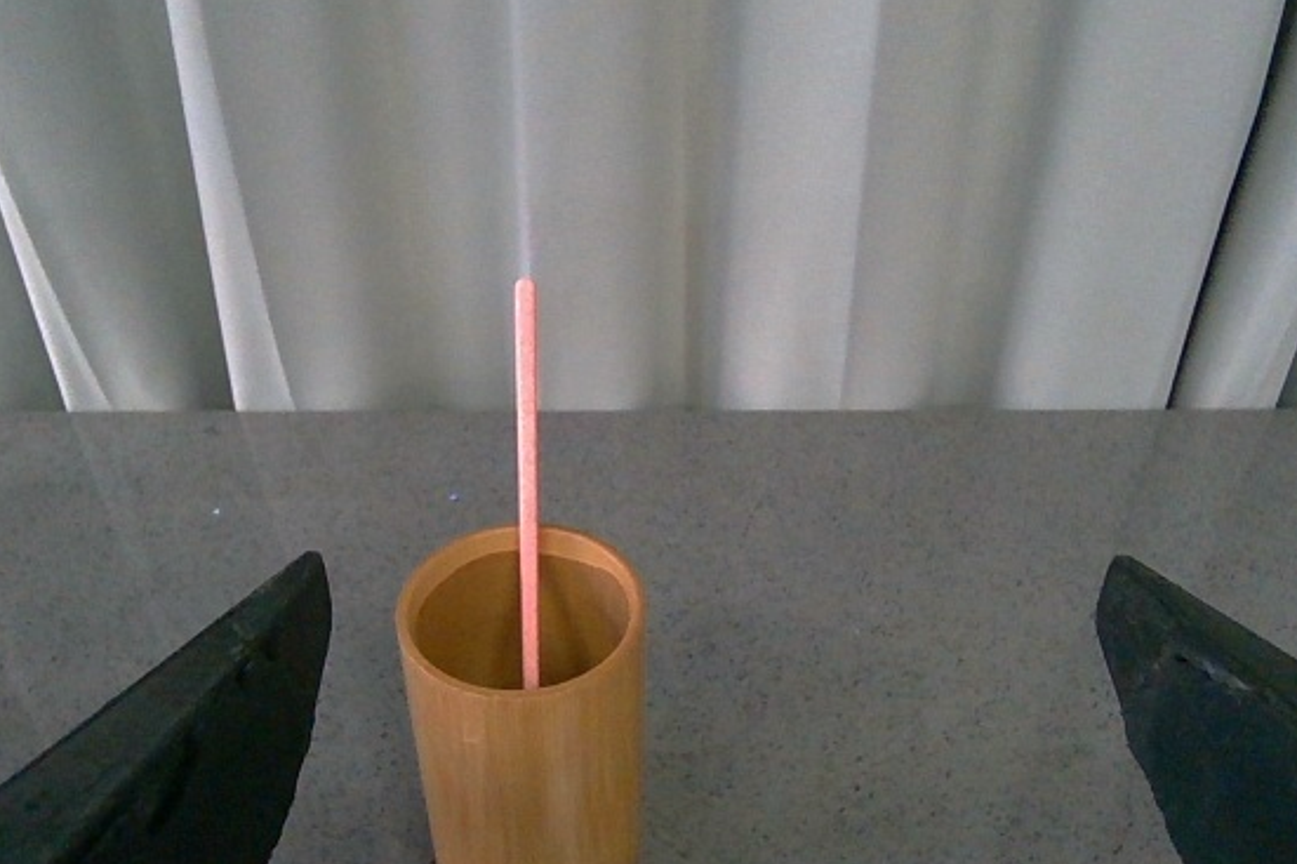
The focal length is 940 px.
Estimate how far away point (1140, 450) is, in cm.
60.8
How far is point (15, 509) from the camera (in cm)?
56.7
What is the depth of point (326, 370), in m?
0.648
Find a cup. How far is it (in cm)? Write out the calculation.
Pixel: (530, 775)
Endpoints: (413, 723), (641, 723)
Span in the image = 641 − 413 = 228 px
Physical span ≈ 7.5 cm
Distance from the camera = focal length × physical span / span in the image = 940 × 7.5 / 228 = 30.9 cm
